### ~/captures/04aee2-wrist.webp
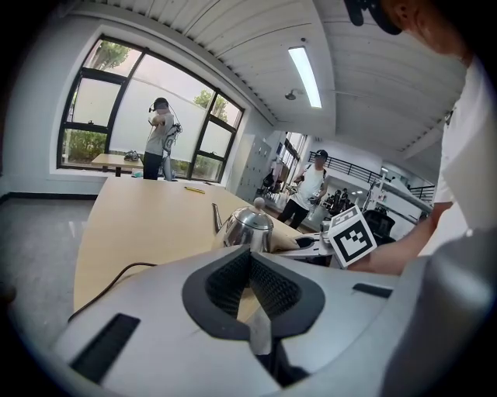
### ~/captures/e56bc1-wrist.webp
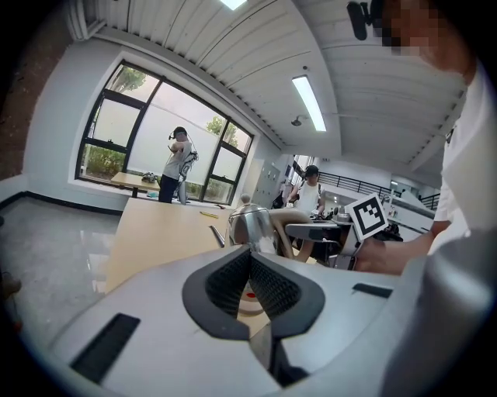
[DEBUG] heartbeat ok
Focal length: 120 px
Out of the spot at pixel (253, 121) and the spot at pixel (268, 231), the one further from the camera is the spot at pixel (253, 121).
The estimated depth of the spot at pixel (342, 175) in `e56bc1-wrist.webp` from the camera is 5.63 meters.
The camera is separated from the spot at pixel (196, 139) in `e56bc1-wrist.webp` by 2.25 meters.
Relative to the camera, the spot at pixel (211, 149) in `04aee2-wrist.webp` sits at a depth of 2.65 meters.
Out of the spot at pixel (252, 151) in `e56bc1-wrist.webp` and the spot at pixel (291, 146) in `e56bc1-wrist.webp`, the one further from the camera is the spot at pixel (291, 146) in `e56bc1-wrist.webp`.
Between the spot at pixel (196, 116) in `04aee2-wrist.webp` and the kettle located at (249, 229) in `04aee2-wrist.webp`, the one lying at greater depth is the spot at pixel (196, 116) in `04aee2-wrist.webp`.
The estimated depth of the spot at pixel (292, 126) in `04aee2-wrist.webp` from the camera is 3.19 meters.
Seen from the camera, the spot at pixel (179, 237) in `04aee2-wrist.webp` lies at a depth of 0.37 meters.
